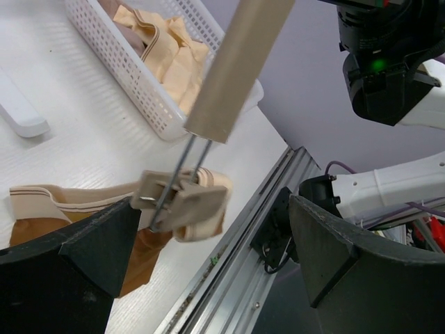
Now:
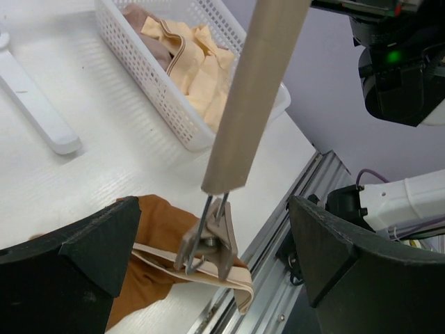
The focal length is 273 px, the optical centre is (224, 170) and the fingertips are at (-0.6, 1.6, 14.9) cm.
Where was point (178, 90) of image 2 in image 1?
[153, 76]
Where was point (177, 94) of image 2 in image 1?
[152, 80]
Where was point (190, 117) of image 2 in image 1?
[165, 104]
